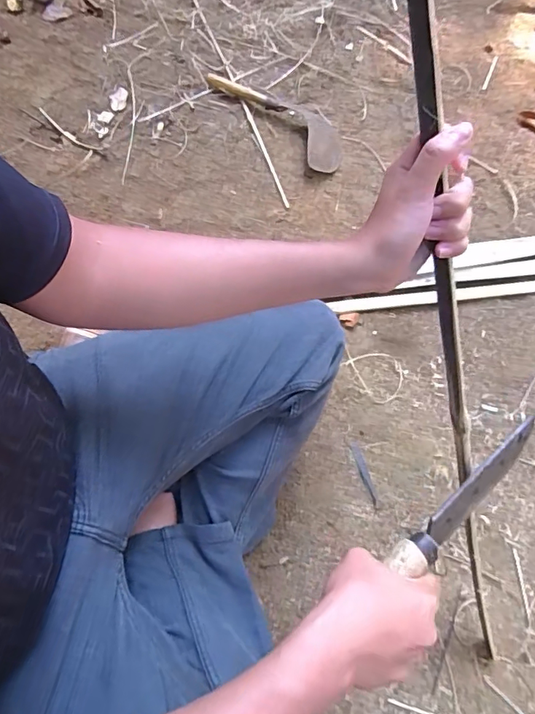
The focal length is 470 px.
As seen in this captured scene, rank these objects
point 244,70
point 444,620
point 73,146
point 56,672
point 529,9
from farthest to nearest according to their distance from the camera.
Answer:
point 529,9 > point 244,70 > point 73,146 > point 444,620 > point 56,672

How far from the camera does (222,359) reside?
1.867 feet

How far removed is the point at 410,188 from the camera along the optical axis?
1.198 feet

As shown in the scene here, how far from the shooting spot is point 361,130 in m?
1.08

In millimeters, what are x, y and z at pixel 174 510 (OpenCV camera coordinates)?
(-125, 201, 618)

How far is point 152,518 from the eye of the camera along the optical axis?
60.7cm

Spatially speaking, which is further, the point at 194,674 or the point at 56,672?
the point at 194,674

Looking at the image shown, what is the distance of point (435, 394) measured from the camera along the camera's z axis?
33.83 inches

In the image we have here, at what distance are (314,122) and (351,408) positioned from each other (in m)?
0.68

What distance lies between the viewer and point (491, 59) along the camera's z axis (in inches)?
49.43

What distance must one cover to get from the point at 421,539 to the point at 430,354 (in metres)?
0.49

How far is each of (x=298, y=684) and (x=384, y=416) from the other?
20.88 inches

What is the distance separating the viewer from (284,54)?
1177 millimetres

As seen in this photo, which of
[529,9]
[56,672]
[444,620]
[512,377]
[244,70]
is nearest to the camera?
[56,672]

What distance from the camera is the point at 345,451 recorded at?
79.3 cm

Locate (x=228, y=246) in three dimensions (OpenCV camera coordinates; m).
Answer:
(-0.035, -0.097, 0.407)

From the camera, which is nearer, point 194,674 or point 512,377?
point 194,674

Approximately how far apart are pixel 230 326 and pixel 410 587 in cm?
32.7

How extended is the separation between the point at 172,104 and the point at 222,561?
99.0 centimetres

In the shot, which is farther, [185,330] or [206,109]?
[206,109]

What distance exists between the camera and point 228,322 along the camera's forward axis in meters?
0.58

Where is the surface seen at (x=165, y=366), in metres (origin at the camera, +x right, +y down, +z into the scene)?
(-0.126, 0.011, 0.563)

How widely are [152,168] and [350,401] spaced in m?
0.65
